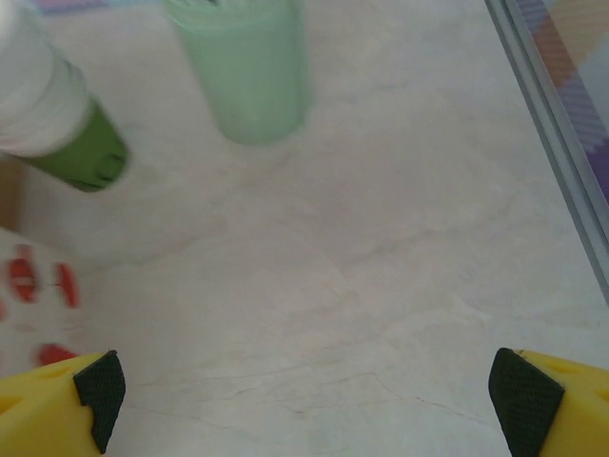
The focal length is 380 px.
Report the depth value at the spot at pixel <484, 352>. approximately 29.4 centimeters
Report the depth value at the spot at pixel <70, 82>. approximately 26.6 centimeters
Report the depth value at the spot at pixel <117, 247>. approximately 34.7 centimeters
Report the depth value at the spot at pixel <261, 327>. approximately 31.3 centimeters
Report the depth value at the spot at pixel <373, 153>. approximately 36.3 centimeters
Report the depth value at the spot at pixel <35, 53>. approximately 23.5 centimeters
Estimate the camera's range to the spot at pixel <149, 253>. approximately 34.2 centimeters
